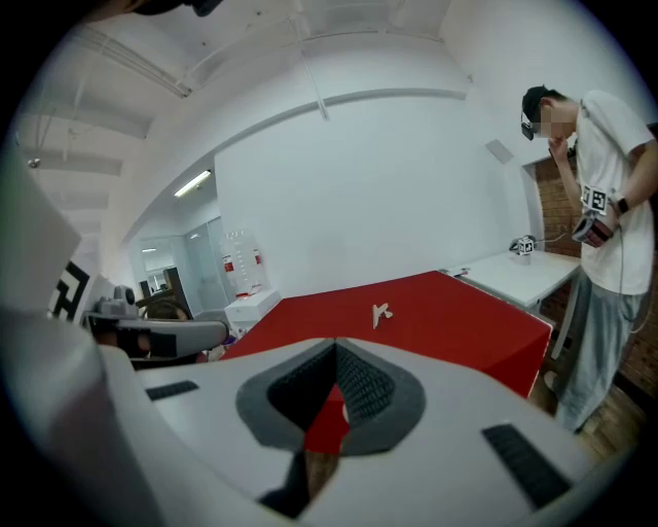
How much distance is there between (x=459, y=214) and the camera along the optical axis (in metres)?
0.91

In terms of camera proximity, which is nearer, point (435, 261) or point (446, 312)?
point (446, 312)

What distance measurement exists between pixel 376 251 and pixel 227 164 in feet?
4.59

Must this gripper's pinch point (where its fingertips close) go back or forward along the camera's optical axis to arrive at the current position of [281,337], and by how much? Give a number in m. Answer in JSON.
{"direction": "forward", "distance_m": 0.530}

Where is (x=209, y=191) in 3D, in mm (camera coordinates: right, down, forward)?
(-2667, -1523, 2686)

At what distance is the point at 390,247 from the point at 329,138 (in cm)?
88.2

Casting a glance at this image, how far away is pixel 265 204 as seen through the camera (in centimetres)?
105.4

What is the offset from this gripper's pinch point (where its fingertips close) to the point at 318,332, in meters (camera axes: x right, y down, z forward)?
(-0.053, 0.247, 0.518)

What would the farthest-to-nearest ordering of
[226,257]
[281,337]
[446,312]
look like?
[226,257] > [281,337] > [446,312]

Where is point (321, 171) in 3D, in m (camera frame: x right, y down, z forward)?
(-0.075, -0.623, 0.977)

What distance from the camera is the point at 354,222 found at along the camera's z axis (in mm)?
1009

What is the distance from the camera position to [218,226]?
9.485 feet

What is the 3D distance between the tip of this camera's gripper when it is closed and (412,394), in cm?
7.2

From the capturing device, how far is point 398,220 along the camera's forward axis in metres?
0.97

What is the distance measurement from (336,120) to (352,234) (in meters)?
0.86

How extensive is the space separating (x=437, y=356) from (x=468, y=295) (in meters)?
0.41

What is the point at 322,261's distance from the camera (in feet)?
3.52

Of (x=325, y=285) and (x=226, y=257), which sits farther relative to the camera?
(x=325, y=285)

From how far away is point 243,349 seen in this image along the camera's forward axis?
0.57 metres

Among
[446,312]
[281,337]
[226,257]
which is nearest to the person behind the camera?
[446,312]

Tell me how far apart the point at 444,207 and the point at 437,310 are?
0.77 meters

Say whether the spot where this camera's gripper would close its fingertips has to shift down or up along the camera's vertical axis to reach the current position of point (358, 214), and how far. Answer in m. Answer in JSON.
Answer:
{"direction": "up", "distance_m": 0.368}

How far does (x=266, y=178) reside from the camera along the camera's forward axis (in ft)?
3.36

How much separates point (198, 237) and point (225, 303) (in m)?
1.69

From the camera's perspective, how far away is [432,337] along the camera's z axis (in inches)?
16.86

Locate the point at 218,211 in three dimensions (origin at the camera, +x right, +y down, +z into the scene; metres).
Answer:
(-2.397, -1.068, 2.767)
